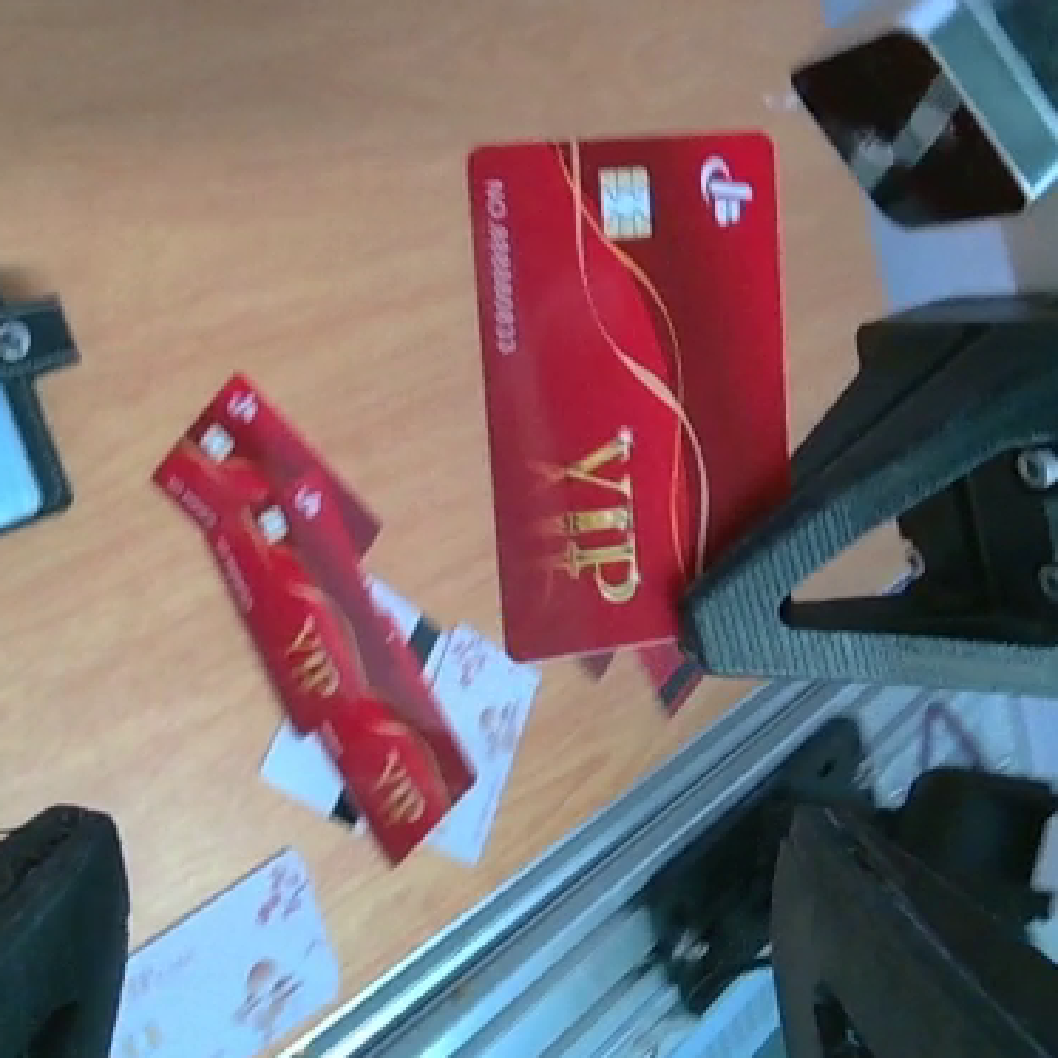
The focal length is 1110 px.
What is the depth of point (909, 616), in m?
0.202
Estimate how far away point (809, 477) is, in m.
0.195
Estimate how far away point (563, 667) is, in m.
0.496
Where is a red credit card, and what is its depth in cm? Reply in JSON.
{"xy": [625, 253], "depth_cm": 18.3}
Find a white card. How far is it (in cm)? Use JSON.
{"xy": [239, 971], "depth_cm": 38.1}
